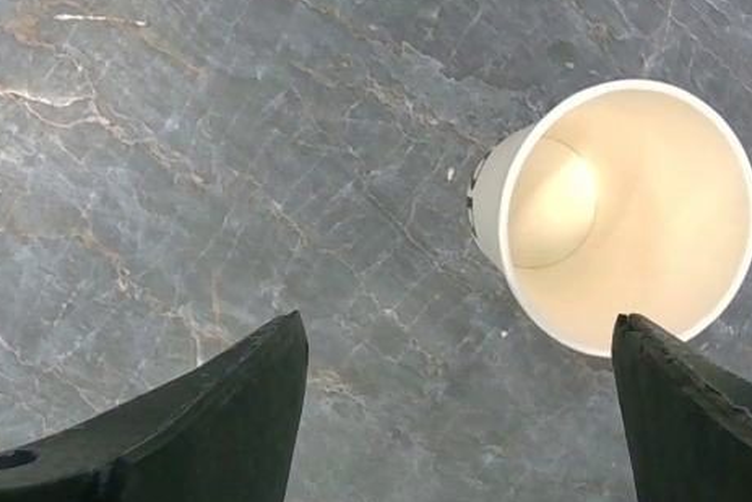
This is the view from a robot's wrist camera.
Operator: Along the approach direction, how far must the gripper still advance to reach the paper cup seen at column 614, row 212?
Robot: 13.3 centimeters
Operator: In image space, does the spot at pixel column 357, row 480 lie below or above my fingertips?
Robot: Below
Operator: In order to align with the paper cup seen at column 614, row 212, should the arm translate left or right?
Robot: Right
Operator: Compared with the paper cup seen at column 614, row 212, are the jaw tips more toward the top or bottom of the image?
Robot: Bottom
